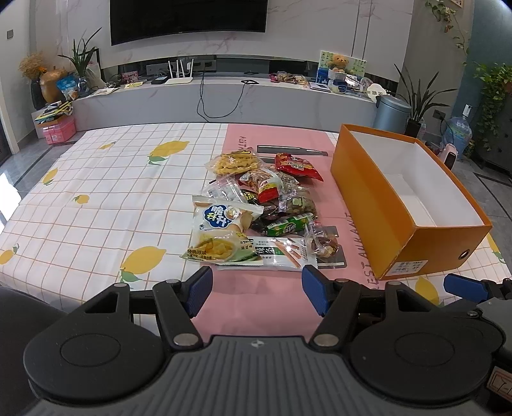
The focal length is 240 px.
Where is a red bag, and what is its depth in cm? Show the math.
Pixel: (296, 166)
Opposite edges: (274, 159), (320, 175)
Apparent size = √((320 - 274)² + (175 - 159)²) = 49 px
Real size ≈ 9.7 cm
Distance = focal length × real size / apparent size = 240 × 9.7 / 49 = 47.5 cm
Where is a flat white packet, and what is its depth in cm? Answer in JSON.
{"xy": [277, 254], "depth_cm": 32.6}
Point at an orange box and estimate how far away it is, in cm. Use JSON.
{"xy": [365, 192], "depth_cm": 36.0}
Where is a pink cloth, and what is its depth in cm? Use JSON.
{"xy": [250, 301], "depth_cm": 28.8}
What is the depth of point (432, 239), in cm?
25.3
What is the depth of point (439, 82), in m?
1.43
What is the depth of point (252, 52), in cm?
147.9
